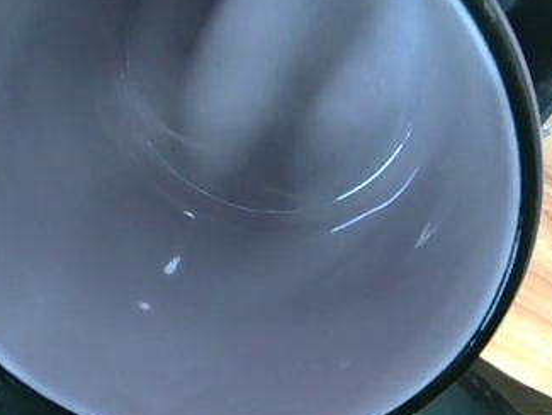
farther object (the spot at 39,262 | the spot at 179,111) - The spot at 179,111
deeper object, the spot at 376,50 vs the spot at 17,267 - The spot at 376,50
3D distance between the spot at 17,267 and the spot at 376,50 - 8.1 centimetres
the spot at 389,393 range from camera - 9.3 centimetres
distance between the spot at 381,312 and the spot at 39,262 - 5.8 centimetres
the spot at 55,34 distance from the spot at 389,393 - 8.1 centimetres
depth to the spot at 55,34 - 11.5 centimetres
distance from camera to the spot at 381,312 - 10.9 centimetres
